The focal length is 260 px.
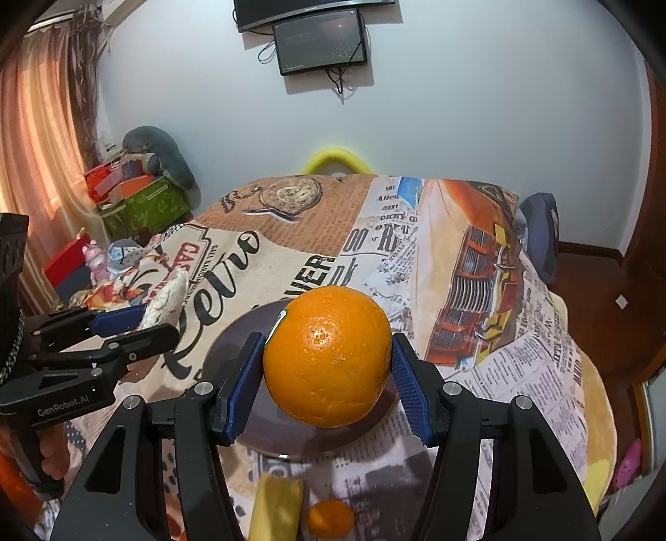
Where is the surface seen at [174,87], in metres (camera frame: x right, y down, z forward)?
(-0.883, -1.101, 1.001)

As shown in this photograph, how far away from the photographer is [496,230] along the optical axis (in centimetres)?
35.6

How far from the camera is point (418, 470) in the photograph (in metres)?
0.151

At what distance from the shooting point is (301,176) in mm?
566

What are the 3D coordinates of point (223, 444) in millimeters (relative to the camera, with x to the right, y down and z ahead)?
(-29, 49, 58)

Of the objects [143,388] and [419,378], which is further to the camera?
[143,388]

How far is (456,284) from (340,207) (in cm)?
26.6

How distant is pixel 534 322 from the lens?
9.05 inches

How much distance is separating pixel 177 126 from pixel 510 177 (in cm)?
187.4

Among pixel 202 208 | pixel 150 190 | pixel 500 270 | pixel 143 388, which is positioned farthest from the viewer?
pixel 202 208

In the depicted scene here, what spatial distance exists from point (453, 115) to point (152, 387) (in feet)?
4.369

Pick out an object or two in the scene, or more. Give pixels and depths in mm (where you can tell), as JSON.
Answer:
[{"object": "plate", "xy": [246, 333]}, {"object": "wedge", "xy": [167, 300], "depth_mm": 150}, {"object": "grey plush", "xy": [167, 154], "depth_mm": 1168}]

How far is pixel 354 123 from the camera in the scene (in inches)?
40.97

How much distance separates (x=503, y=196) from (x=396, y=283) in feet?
1.196

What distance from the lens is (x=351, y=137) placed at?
108.7cm

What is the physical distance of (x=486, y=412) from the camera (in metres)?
0.060

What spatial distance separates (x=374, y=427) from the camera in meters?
0.176

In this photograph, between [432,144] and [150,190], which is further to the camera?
[150,190]
